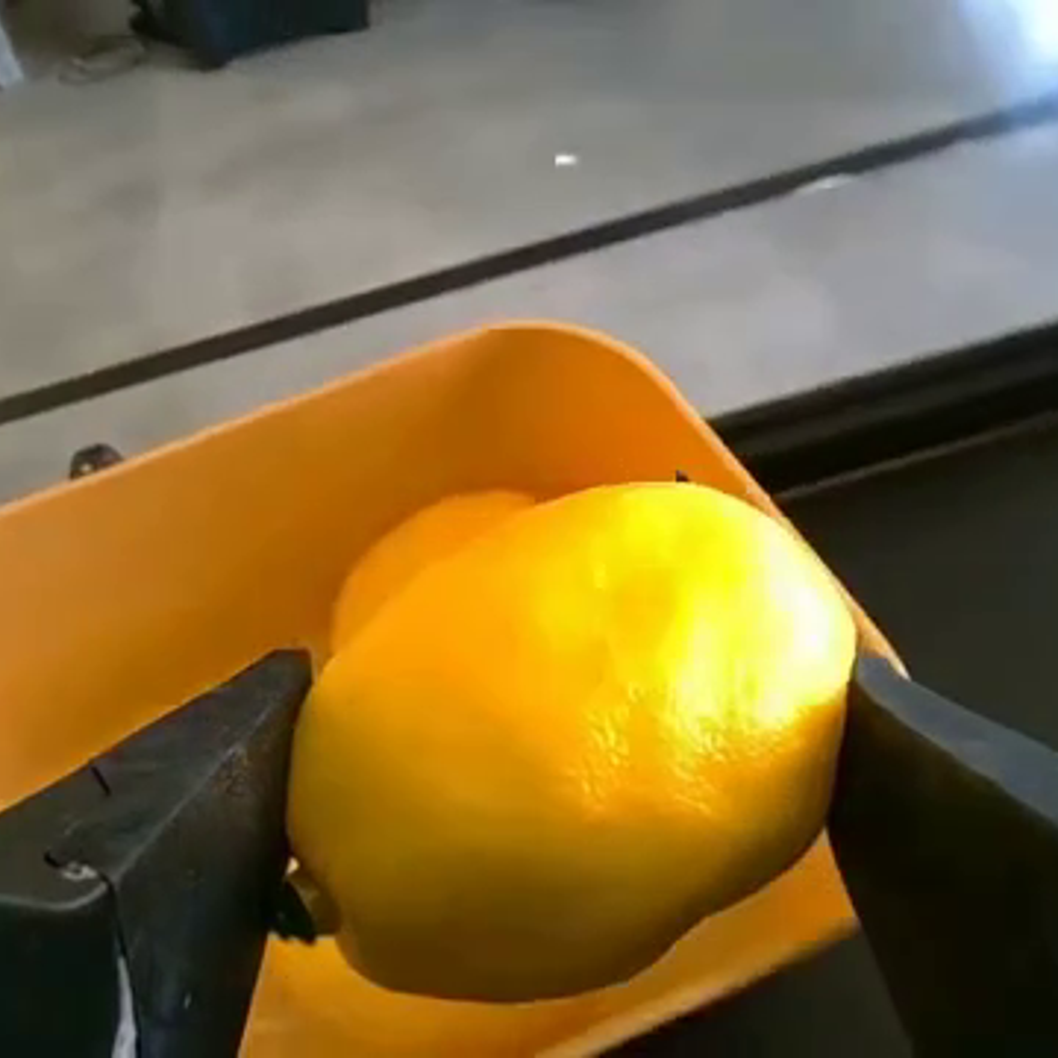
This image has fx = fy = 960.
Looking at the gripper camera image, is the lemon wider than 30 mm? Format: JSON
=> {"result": true}
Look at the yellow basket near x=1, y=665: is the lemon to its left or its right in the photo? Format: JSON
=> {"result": "right"}
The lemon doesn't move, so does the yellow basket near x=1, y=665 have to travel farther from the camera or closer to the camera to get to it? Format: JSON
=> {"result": "closer"}
